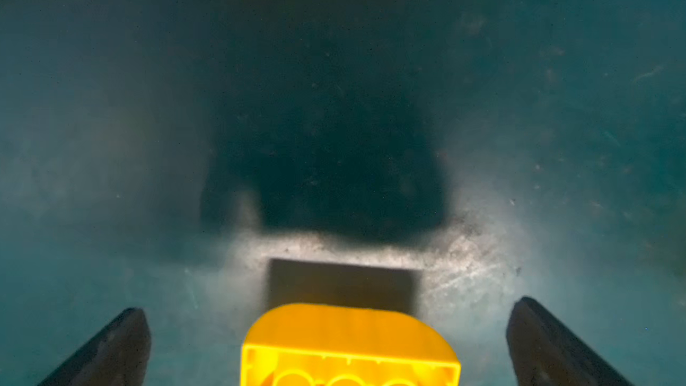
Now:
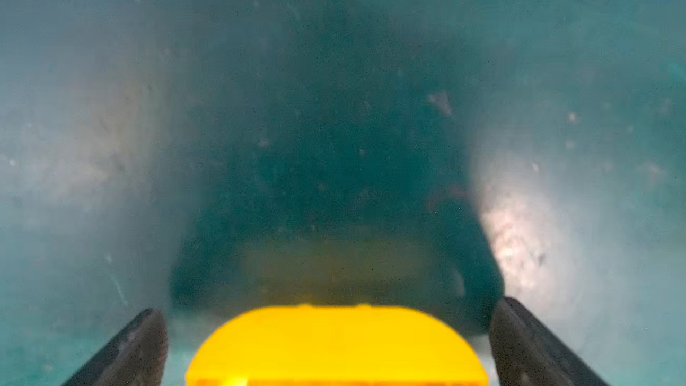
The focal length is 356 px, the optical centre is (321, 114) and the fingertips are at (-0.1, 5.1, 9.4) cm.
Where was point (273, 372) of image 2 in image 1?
[304, 349]
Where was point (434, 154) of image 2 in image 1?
[439, 192]
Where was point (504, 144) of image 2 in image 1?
[489, 186]
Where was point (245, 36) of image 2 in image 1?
[305, 106]
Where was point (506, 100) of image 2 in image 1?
[490, 155]
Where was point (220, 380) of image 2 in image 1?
[262, 352]
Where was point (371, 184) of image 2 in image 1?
[392, 215]
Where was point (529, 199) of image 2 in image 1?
[508, 226]
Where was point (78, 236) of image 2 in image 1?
[162, 254]
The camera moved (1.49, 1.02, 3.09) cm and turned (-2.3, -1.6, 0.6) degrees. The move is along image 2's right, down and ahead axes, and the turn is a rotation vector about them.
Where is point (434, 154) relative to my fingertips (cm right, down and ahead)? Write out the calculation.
Match in image 1: (439, 192)
Lens distortion: small, but non-square pixels can throw off triangulation
Depth ≈ 8.6 cm
Right of the camera = (x − centre x) × depth ÷ focal length = (434 − 321) × 8.6 ÷ 356 = 2.7 cm
Down from the camera = (y − centre y) × depth ÷ focal length = (154 − 114) × 8.6 ÷ 356 = 1.0 cm
From the fingertips = (right, down, depth) − fingertips = (2.7, 1.0, 8.6) − (-0.1, 5.1, 9.4) = (2.8, -4.1, -0.8) cm
Would the fingertips close on that exact spot? no
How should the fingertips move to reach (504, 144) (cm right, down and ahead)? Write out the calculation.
Match in image 1: (489, 186)
Lens distortion: small, but non-square pixels can throw off triangulation
Depth ≈ 8.5 cm
Right of the camera = (x − centre x) × depth ÷ focal length = (504 − 321) × 8.5 ÷ 356 = 4.4 cm
Down from the camera = (y − centre y) × depth ÷ focal length = (144 − 114) × 8.5 ÷ 356 = 0.7 cm
From the fingertips = (right, down, depth) − fingertips = (4.4, 0.7, 8.5) − (-0.1, 5.1, 9.4) = (4.5, -4.4, -0.9) cm
Would the fingertips close on that exact spot? no
